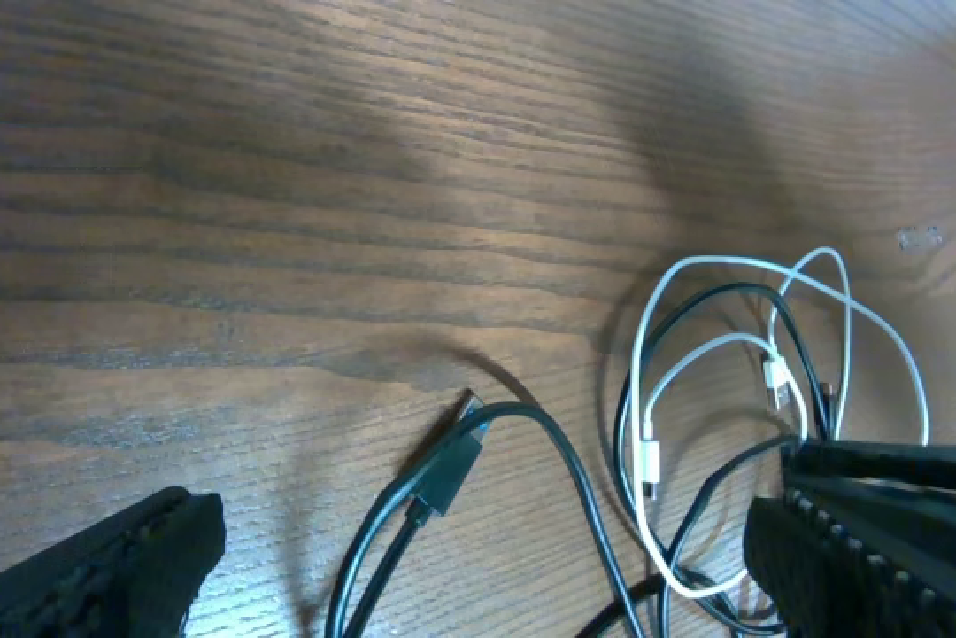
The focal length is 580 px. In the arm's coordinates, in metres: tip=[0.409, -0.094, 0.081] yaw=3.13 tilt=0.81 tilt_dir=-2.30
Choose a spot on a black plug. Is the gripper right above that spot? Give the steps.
Black plug: pixel (445, 468)
Where the gripper would land: (310, 461)
Error right in the image: about 0.044 m
Error up in the image: about -0.004 m
Image right, in the arm's axes = (cos(yaw), sin(yaw)) = (cos(3.13), sin(3.13)) = (-1.000, 0.012)
Image up, in the arm's axes = (-sin(yaw), cos(yaw)) = (-0.012, -1.000)
Move = error right * image right + error up * image up = 0.044 * (-1.000, 0.012) + (-0.004) * (-0.012, -1.000) = (-0.044, 0.005) m
New position = tip + move = (0.409, -0.094) + (-0.044, 0.005) = (0.365, -0.089) m
Distance to move = sqrt((-0.044)^2 + 0.005^2) = 0.044 m
Lined up (within 0.02 m)? 0.044 >= 0.02, so no
